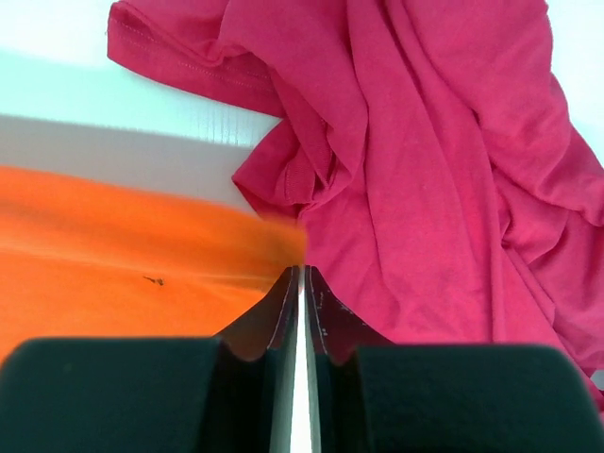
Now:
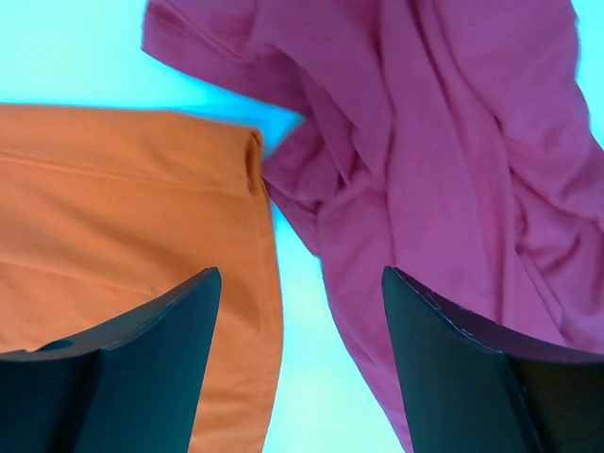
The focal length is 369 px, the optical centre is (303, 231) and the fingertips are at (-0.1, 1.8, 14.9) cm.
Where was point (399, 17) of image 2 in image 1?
[367, 13]
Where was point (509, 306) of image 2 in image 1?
[499, 304]
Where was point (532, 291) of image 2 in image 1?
[522, 287]
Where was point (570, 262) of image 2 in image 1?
[559, 256]
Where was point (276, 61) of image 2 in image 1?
[245, 63]
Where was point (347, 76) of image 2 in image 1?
[317, 75]
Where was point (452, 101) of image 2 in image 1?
[427, 95]
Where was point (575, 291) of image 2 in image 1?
[566, 285]
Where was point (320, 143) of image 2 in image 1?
[295, 145]
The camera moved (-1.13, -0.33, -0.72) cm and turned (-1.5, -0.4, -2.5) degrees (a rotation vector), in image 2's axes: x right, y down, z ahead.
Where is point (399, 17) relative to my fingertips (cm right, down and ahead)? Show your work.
In image 1: (367, 13)
Lens distortion: small
With the camera's turn undone = (367, 13) rotated by (1.5, 0.4, 2.5) degrees = (381, 3)
Parallax in x = 381 - 399 = -18 px
Pixels from centre = 381 - 303 = 78 px
Depth = (focal length * move right - pixels from centre * move ahead) / parallax = (369 * (-1.13) - 78 * (-0.72)) / (-18) = (-416.97 - (-56.16)) / (-18) = -360.81 / (-18) = 20.0 cm
Right of the camera: about 5.3 cm
Down from the camera: about -11.7 cm
Offset = (right, down, depth) - fingertips = (5.3, -11.7, 20.0) - (-0.1, 1.8, 14.9) = (5.4, -13.5, 5.1) cm
Between the fingers? no
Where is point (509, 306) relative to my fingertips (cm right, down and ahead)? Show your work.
In image 1: (499, 304)
Lens distortion: small
With the camera's turn undone = (499, 304) rotated by (1.5, 0.4, 2.5) degrees = (498, 303)
Parallax in x = 498 - 509 = -11 px
Pixels from centre = 498 - 303 = 195 px
Depth = (focal length * move right - pixels from centre * move ahead) / parallax = (369 * (-1.13) - 195 * (-0.72)) / (-11) = (-416.97 - (-140.4)) / (-11) = -276.57 / (-11) = 25.1 cm
Right of the camera: about 14.1 cm
Down from the camera: about 5.2 cm
Offset = (right, down, depth) - fingertips = (14.1, 5.2, 25.1) - (-0.1, 1.8, 14.9) = (14.2, 3.4, 10.2) cm
Between the fingers? no
